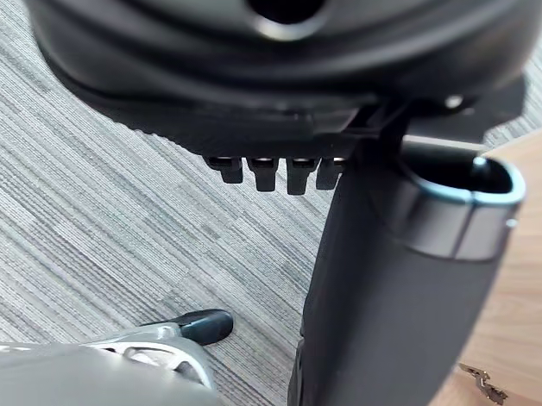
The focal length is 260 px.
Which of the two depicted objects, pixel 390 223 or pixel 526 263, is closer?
pixel 390 223

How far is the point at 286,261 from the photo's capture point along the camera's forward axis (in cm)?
61.1

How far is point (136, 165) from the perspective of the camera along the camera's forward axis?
0.58 m

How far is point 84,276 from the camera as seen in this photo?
1.677ft

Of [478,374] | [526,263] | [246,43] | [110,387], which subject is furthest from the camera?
[478,374]

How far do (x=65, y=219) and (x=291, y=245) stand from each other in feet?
1.54

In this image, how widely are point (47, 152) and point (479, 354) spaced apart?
90.5 cm

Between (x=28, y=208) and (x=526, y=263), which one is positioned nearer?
(x=526, y=263)

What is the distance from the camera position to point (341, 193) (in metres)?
0.06

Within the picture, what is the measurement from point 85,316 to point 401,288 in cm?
62.2

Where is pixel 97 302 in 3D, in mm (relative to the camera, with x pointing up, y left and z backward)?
(-195, 336, -506)

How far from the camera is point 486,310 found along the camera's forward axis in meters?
0.36

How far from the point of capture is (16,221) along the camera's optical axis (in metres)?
0.50

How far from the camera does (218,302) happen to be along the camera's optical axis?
0.56m

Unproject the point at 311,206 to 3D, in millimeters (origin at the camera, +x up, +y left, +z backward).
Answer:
(-9, -105, -659)

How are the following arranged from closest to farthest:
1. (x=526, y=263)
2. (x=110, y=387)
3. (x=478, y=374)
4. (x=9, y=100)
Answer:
(x=110, y=387) → (x=526, y=263) → (x=478, y=374) → (x=9, y=100)

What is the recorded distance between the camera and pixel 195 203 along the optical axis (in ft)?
1.94

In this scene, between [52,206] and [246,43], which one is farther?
[52,206]

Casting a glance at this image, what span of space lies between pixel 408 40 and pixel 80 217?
636 mm

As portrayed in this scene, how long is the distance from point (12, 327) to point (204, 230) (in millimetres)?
378

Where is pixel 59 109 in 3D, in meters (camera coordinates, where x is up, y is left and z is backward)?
(0.195, 0.440, -0.566)

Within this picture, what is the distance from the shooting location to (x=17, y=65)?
0.56 metres

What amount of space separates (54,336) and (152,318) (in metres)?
0.17
